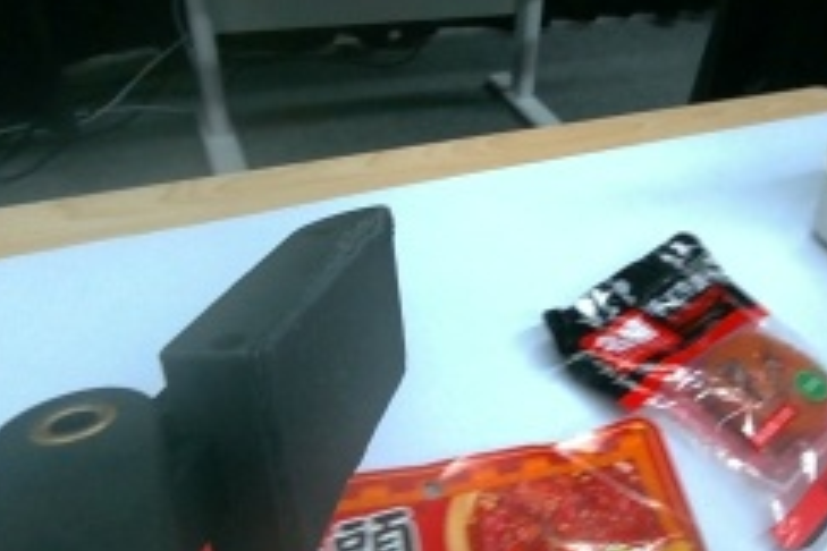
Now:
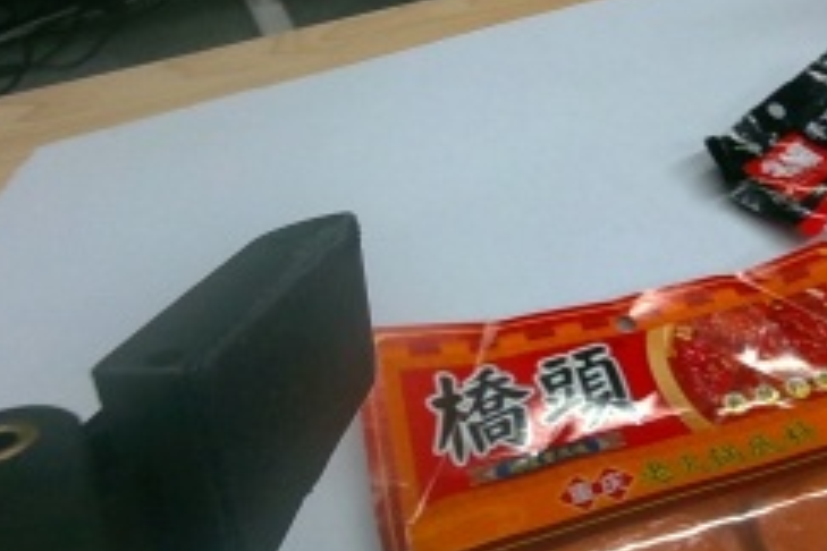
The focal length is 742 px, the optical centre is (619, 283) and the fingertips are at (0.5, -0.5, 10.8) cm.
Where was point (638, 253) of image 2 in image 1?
[463, 418]
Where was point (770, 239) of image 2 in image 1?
[596, 411]
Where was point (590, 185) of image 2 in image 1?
[432, 349]
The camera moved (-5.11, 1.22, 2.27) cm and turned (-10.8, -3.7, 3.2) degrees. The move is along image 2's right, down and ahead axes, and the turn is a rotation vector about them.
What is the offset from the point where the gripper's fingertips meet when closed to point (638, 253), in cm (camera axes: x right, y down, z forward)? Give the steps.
Same point in image 1: (463, 418)
Lens distortion: small
With the camera's turn undone = (463, 418) rotated by (10.8, 3.7, -3.2) degrees = (518, 283)
Disparity in x = 518 − 638 = -120 px
Pixels from centre = 518 − 619 = -101 px
Depth = (focal length × move right − pixels from centre × move ahead) / disparity = (742 × (-5.11) − (-101) × 2.27) / (-120) = (-3791.62 − (-229.27)) / (-120) = -3562.35 / (-120) = 29.7 cm
Right of the camera = (x − centre x) × depth / focal length = (638 − 619) × 29.7 / 742 = 0.8 cm
Down from the camera = (y − centre y) × depth / focal length = (253 − 283) × 29.7 / 742 = -1.2 cm
From the fingertips = (right, down, depth) − fingertips = (0.8, -1.2, 29.7) − (0.5, -0.5, 10.8) = (0.3, -0.7, 18.9) cm
Between the fingers? no
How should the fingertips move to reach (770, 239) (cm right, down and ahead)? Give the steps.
Same point in image 1: (596, 411)
Lens distortion: small
With the camera's turn undone = (596, 411) rotated by (10.8, 3.7, -3.2) degrees = (647, 270)
Disparity in x = 647 − 770 = -123 px
Pixels from centre = 647 − 619 = 28 px
Depth = (focal length × move right − pixels from centre × move ahead) / disparity = (742 × (-5.11) − 28 × 2.27) / (-123) = (-3791.62 − 63.56) / (-123) = -3855.18 / (-123) = 31.3 cm
Right of the camera = (x − centre x) × depth / focal length = (770 − 619) × 31.3 / 742 = 6.4 cm
Down from the camera = (y − centre y) × depth / focal length = (239 − 283) × 31.3 / 742 = -1.9 cm
From the fingertips = (right, down, depth) − fingertips = (6.4, -1.9, 31.3) − (0.5, -0.5, 10.8) = (5.9, -1.4, 20.5) cm
Between the fingers? no
